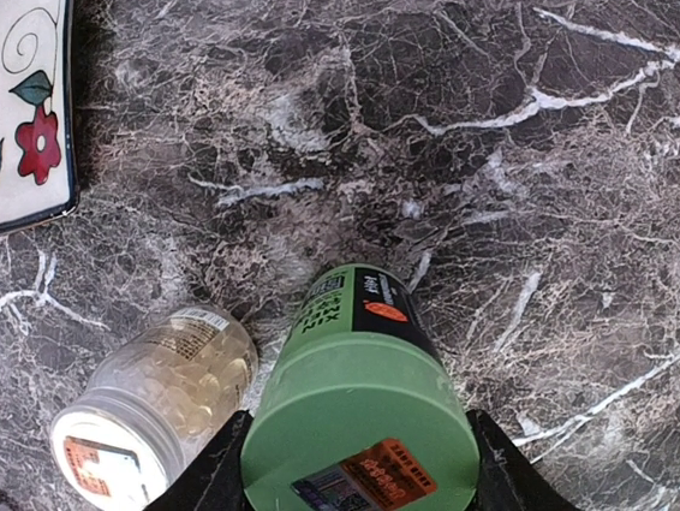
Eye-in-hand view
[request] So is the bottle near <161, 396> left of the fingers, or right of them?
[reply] left
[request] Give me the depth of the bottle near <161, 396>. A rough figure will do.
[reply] approximately 10 cm
